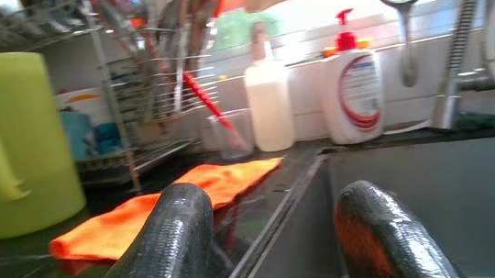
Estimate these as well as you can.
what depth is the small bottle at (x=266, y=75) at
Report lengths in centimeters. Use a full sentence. The small bottle at (x=266, y=75) appears at a camera distance of 57.4 centimeters.
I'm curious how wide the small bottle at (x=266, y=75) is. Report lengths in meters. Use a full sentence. A grasp on the small bottle at (x=266, y=75) requires a jaw opening of about 0.066 meters.
